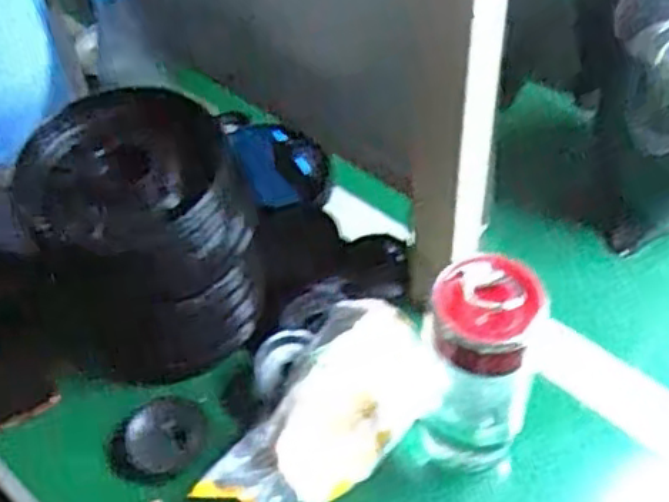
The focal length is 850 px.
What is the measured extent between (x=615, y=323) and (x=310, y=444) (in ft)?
1.119

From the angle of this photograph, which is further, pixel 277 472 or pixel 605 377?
pixel 605 377

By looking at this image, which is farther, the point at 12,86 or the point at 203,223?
the point at 12,86

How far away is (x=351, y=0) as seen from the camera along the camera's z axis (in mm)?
1080

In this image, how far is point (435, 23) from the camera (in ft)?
3.819

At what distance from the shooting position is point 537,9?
77.5 cm

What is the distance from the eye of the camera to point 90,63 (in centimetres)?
94.5

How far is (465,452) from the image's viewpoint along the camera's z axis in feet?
1.945

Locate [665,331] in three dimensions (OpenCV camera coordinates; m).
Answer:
(0.295, 0.072, 0.768)

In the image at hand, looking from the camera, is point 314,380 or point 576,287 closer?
point 314,380

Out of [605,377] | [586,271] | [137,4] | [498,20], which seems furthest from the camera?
[137,4]

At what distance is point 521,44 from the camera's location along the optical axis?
804 mm

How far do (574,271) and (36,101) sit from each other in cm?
46.7

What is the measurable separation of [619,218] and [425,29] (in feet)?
1.661

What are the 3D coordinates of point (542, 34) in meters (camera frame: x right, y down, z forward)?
(0.194, -0.201, 0.800)

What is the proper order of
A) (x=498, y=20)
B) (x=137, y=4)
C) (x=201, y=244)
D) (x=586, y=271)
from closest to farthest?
(x=498, y=20)
(x=201, y=244)
(x=586, y=271)
(x=137, y=4)

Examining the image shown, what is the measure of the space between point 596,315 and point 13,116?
520mm

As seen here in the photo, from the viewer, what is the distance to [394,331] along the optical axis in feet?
2.088

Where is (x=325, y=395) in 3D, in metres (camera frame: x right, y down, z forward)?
(-0.006, 0.100, 0.589)

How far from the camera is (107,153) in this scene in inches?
22.59

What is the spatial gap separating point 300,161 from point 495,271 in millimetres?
288

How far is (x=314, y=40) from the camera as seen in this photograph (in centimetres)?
107.0

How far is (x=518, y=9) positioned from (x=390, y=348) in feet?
1.131
